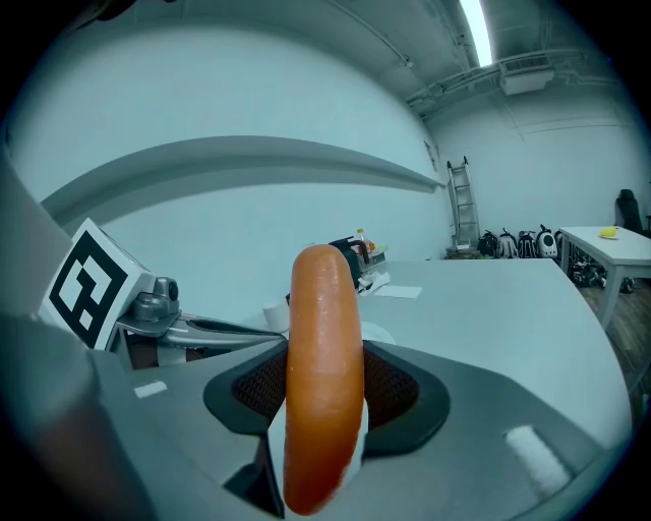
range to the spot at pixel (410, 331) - 12.1 inches
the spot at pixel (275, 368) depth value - 2.9 inches
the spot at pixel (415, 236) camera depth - 61.0 inches
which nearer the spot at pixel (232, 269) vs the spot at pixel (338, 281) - the spot at pixel (338, 281)
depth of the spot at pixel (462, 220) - 91.7 inches
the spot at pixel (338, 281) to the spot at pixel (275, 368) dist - 2.5 inches
